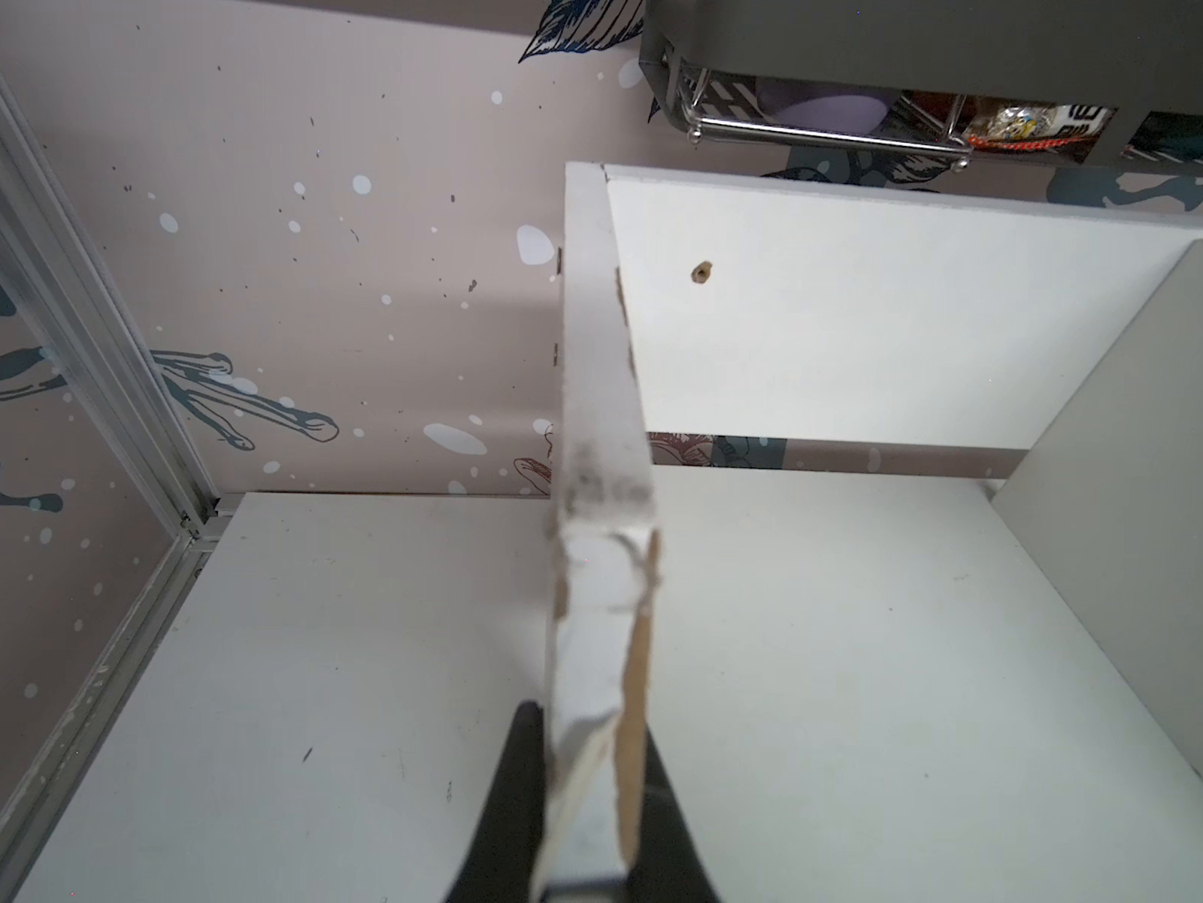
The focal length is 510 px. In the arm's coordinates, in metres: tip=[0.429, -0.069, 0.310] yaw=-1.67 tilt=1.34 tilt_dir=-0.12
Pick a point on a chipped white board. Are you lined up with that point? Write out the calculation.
Chipped white board: pixel (888, 314)
Spot straight below the gripper: (586, 728)
Offset right in the picture ≈ 0.090 m
Offset up in the picture ≈ 0.102 m
Picture right, in the arm's axes = (cos(yaw), sin(yaw)) = (cos(-1.67), sin(-1.67)) = (-0.099, -0.995)
Picture up, in the arm's axes = (-sin(yaw), cos(yaw)) = (0.995, -0.099)
Move = offset right × picture right + offset up × picture up = 0.090 × (-0.099, -0.995) + 0.102 × (0.995, -0.099) = (0.093, -0.100) m
Goal = tip + move = (0.429, -0.069) + (0.093, -0.100) = (0.522, -0.169) m
Length of the move = √(0.093² + (-0.100)²) = 0.137 m
Lined up (within 0.02 m)? 0.137 ≥ 0.02, so no
